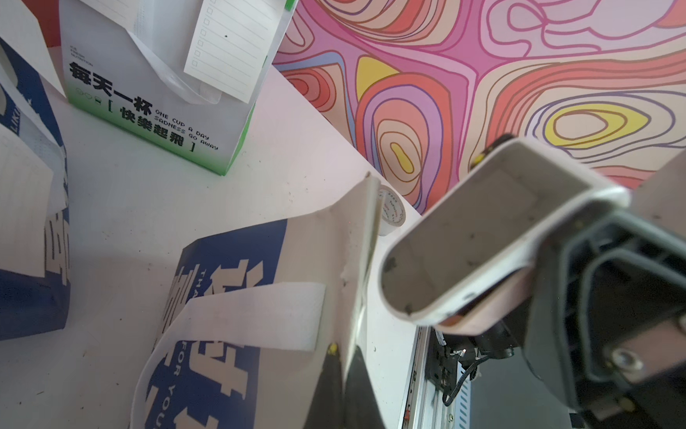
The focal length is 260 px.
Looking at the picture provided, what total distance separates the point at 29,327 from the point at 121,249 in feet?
0.329

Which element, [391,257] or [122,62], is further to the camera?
[122,62]

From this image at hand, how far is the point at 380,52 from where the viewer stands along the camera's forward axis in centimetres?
57.5

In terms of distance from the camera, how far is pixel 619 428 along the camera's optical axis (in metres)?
0.100

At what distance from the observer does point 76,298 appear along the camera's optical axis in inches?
10.24

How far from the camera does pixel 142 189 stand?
0.339 metres

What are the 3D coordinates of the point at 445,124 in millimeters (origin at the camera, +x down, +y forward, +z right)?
(-196, 607, 236)

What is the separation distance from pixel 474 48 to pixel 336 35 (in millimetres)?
292

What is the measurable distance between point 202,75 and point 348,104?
1.432 feet

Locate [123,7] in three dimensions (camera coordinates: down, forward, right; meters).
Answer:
(-0.190, 0.251, -0.216)

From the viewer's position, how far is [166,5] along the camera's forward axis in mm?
260

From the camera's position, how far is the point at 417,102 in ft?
1.983

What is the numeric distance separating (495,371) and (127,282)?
70.0cm

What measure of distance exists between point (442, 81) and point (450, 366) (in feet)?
1.762

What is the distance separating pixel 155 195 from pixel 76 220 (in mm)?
81

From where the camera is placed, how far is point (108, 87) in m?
0.312

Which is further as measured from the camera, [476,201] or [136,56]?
[136,56]

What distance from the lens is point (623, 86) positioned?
462 millimetres

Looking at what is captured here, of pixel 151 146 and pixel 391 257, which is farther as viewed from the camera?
pixel 151 146

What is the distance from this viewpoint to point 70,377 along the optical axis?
0.235 m

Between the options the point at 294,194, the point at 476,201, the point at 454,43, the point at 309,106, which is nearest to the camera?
the point at 476,201

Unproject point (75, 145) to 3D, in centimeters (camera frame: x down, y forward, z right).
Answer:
(-8.1, 31.8, -33.3)

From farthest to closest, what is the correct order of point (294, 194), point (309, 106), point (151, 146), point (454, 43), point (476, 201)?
1. point (309, 106)
2. point (454, 43)
3. point (294, 194)
4. point (151, 146)
5. point (476, 201)
